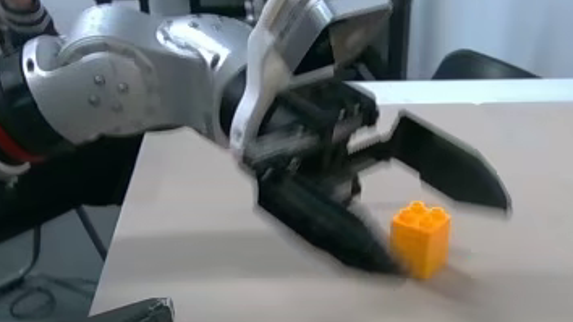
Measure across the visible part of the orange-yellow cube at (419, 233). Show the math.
Physical size ~ 5.0 cm
Opposite edges: (415, 277), (423, 201)
Size in the image = sqrt((423 - 415)**2 + (277 - 201)**2) = 76 px
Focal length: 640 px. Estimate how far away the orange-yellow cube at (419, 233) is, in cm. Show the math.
Depth = focal length * physical size / size in the image = 640 * 5.0 / 76 = 42.1 cm
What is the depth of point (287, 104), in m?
0.282
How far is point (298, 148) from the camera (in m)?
0.292
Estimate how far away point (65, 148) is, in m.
0.352
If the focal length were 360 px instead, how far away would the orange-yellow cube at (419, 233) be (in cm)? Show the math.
Depth = focal length * physical size / size in the image = 360 * 5.0 / 76 = 23.7 cm
